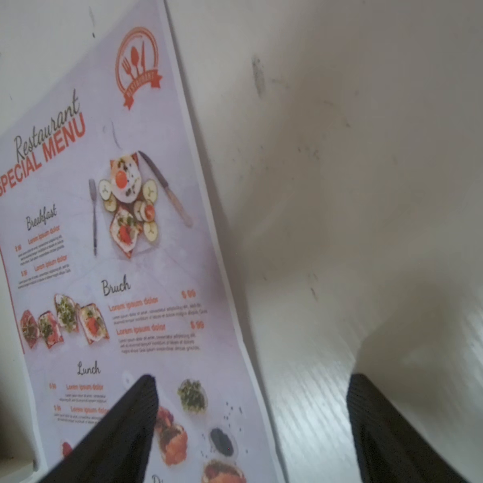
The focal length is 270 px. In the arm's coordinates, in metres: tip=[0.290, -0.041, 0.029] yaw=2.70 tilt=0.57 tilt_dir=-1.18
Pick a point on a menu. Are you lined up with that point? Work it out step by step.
Menu: pixel (91, 175)
Where the gripper would land: (274, 357)
Error right in the picture ~ -0.108 m
Error up in the picture ~ 0.076 m
Picture right, in the arm's axes = (cos(yaw), sin(yaw)) = (cos(2.70), sin(2.70)) = (-0.904, 0.427)
Picture up, in the arm's axes = (-sin(yaw), cos(yaw)) = (-0.427, -0.904)
Move = error right * picture right + error up * picture up = -0.108 * (-0.904, 0.427) + 0.076 * (-0.427, -0.904) = (0.065, -0.115) m
New position = tip + move = (0.290, -0.041) + (0.065, -0.115) = (0.355, -0.156) m
Length of the move = sqrt(0.065**2 + (-0.115)**2) = 0.132 m
Lined up (within 0.02 m)? 0.132 >= 0.02, so no
